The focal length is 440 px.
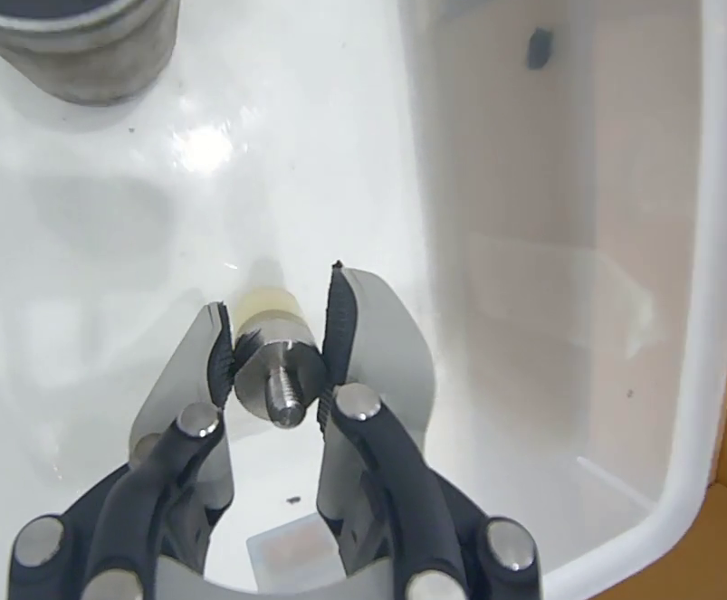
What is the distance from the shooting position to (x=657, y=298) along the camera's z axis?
11.2 centimetres

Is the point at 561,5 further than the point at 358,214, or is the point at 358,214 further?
the point at 358,214

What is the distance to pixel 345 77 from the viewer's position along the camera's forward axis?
0.499 ft

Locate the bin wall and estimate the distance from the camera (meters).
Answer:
(717, 298), 0.106 meters

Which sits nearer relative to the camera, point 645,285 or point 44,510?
point 645,285

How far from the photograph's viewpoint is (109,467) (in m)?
0.151

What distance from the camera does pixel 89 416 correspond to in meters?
0.144

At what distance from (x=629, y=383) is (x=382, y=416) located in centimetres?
7.7

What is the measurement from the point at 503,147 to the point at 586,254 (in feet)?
0.133

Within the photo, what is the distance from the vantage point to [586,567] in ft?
0.401

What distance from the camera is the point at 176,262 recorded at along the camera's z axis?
144 mm

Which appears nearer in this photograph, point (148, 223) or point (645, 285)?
point (645, 285)

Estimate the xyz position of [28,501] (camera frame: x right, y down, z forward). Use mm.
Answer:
(-124, 76, 141)

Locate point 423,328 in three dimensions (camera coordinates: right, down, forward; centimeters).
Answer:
(2.4, 1.2, 19.1)

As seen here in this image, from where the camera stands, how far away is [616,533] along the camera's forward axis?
12.6cm

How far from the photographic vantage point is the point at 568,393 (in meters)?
0.145

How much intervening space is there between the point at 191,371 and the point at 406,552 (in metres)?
0.059

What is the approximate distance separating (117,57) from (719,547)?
415mm
